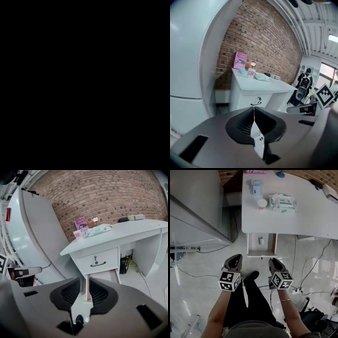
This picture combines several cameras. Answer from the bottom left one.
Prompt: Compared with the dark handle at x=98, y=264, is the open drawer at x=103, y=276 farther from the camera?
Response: yes

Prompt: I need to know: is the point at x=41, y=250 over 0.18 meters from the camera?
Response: yes

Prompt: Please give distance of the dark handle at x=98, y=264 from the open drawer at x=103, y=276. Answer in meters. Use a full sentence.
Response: The dark handle at x=98, y=264 and the open drawer at x=103, y=276 are 0.235 meters apart.

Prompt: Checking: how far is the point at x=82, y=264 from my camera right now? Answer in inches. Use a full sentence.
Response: The distance between the lens and the point at x=82, y=264 is 14.6 inches.

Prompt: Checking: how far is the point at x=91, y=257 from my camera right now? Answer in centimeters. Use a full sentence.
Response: The camera sees the point at x=91, y=257 at a depth of 32.5 centimeters.

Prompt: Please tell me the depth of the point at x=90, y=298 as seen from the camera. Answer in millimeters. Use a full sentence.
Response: Relative to the camera, the point at x=90, y=298 sits at a depth of 392 millimeters.

